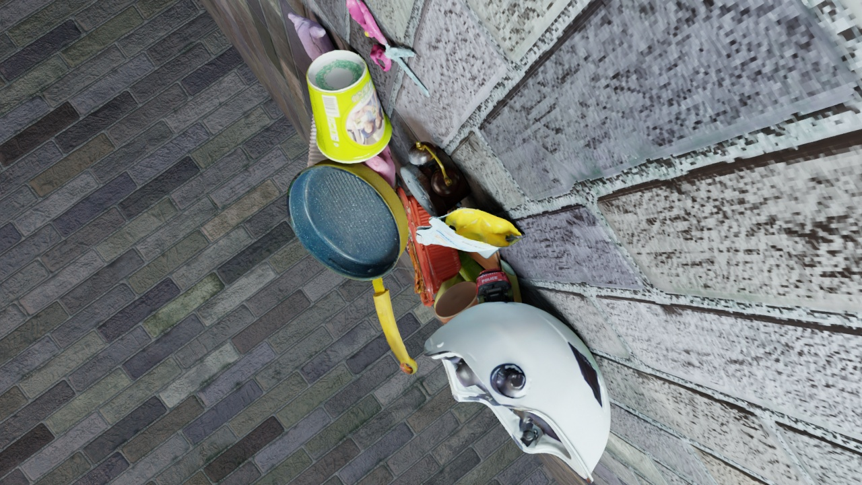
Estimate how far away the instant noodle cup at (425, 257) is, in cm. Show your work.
Opposite edges: (401, 188), (425, 305)
Physical span ~ 19.4 cm
Apparent span = sqrt((425 - 401)**2 + (305 - 188)**2) = 119 px
Focal length ~ 620 px
Depth = focal length * physical span / apparent span = 620 * 19.4 / 119 = 101.1 cm
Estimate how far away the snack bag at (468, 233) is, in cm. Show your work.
Opposite edges: (429, 218), (521, 237)
Physical span ~ 11.5 cm
Apparent span = sqrt((521 - 429)**2 + (237 - 218)**2) = 94 px
Depth = focal length * physical span / apparent span = 620 * 11.5 / 94 = 75.9 cm
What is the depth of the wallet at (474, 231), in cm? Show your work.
Opposite edges: (445, 222), (509, 222)
Physical span ~ 9.5 cm
Apparent span = 509 - 445 = 64 px
Depth = focal length * physical span / apparent span = 620 * 9.5 / 64 = 92.0 cm
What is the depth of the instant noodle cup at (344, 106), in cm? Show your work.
Opposite edges: (322, 54), (364, 161)
Physical span ~ 15.7 cm
Apparent span = sqrt((364 - 322)**2 + (161 - 54)**2) = 115 px
Depth = focal length * physical span / apparent span = 620 * 15.7 / 115 = 84.6 cm
